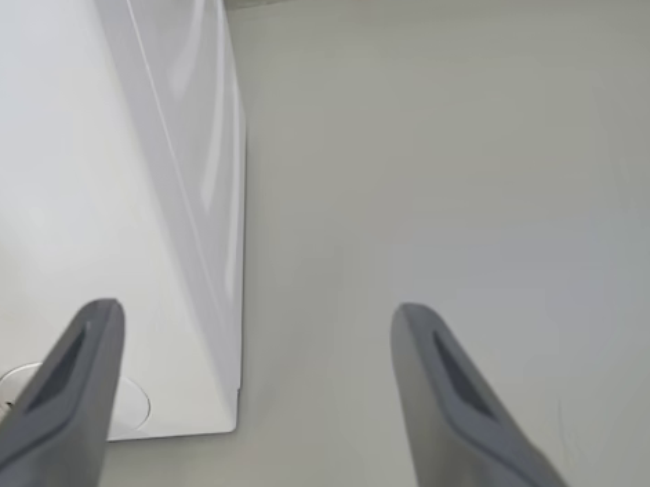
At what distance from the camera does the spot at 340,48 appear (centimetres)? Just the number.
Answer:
89.4
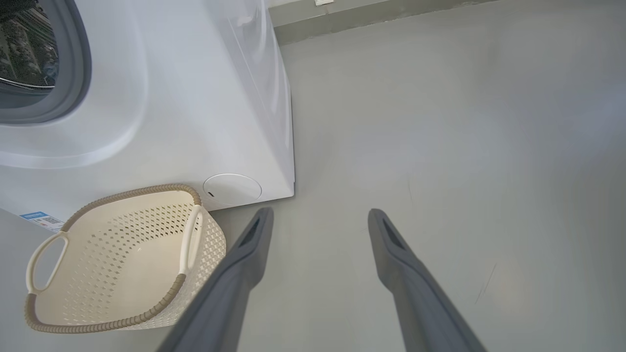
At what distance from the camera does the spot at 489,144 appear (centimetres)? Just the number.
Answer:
49.3
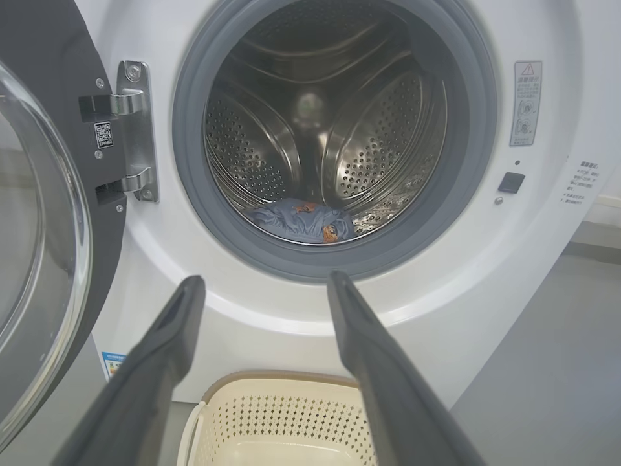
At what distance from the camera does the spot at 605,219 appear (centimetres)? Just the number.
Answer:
152.6
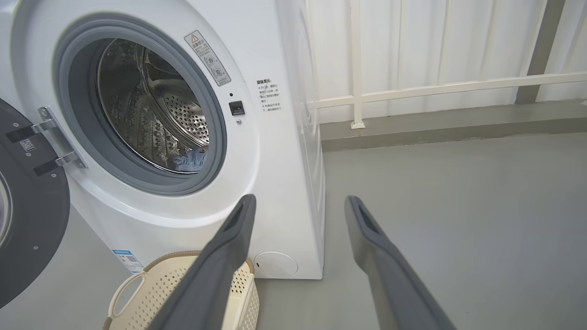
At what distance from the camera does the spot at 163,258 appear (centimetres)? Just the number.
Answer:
55.4
